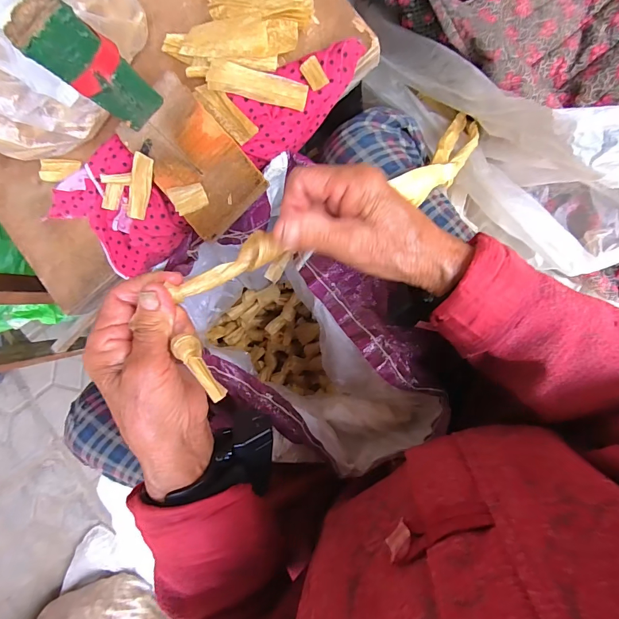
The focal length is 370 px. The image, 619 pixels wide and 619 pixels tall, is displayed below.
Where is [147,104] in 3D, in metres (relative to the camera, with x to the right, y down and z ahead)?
(-0.140, -0.177, 0.322)

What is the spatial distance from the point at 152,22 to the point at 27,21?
156 mm

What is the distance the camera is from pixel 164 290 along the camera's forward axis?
0.776 feet

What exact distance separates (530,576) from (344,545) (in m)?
0.11

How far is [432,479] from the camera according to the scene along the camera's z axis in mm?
222

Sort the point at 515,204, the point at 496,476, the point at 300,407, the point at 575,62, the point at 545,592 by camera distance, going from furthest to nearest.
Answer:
the point at 575,62 → the point at 515,204 → the point at 300,407 → the point at 496,476 → the point at 545,592

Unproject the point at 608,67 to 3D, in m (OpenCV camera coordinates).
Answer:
(0.427, -0.345, 0.531)

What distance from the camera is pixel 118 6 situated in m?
0.33

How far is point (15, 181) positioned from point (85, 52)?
20.0 centimetres

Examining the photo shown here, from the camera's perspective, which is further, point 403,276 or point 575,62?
point 575,62

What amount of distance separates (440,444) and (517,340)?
0.09 meters

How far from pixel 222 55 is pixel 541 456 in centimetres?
38.8

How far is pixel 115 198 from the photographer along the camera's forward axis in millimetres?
354

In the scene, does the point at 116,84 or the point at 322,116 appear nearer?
the point at 116,84

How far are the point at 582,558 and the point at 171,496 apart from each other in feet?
0.75

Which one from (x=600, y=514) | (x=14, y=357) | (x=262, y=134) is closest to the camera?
(x=600, y=514)

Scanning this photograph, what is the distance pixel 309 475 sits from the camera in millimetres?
399

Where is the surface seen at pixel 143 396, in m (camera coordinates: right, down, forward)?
(-0.098, 0.051, 0.220)

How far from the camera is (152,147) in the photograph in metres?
0.34

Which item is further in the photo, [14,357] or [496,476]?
[14,357]

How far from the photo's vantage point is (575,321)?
23.7cm

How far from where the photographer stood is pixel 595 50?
1.808 ft

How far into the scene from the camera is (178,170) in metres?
0.33
